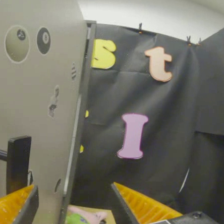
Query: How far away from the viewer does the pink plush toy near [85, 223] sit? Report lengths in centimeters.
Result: 54.6
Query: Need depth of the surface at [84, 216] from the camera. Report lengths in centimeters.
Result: 58.2
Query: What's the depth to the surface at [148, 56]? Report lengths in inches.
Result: 41.7
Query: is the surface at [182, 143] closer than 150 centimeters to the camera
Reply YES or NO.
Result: YES
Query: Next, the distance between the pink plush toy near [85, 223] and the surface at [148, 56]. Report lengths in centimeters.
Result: 115.2
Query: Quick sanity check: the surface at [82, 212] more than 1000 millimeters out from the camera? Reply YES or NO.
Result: NO
